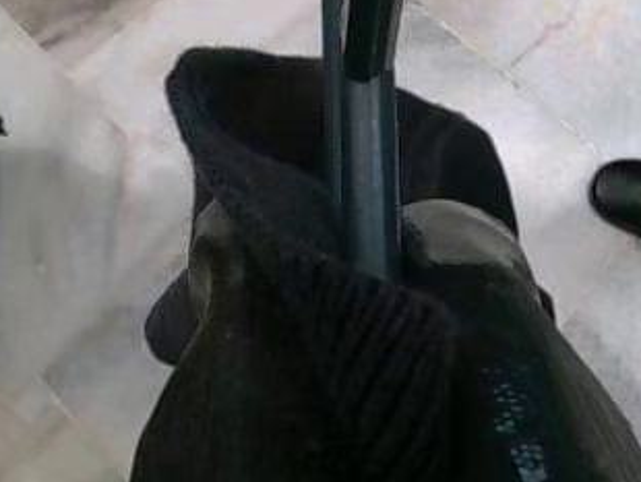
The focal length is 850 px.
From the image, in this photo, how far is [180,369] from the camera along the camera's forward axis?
6.8 cm

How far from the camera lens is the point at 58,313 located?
34.29 inches

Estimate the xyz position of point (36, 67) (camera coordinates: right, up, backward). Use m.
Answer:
(-0.317, 0.193, -0.912)

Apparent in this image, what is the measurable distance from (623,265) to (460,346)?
2.456 ft

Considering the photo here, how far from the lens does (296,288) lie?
0.06 m

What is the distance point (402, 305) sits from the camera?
2.40 inches

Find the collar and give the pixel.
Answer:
(300, 228)

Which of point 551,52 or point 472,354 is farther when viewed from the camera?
point 551,52

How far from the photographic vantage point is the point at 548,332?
0.07m

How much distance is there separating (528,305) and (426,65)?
0.79 metres

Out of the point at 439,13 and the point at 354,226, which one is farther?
the point at 439,13

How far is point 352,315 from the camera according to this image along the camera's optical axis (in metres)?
0.06

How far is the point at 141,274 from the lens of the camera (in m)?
0.86

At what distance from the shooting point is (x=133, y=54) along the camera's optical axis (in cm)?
89.5

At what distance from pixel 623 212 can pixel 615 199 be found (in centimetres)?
1.3

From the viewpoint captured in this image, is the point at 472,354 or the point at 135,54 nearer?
the point at 472,354

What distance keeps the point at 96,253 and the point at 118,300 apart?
0.186 ft

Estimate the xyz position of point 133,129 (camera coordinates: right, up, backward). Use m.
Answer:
(-0.200, 0.119, -0.883)
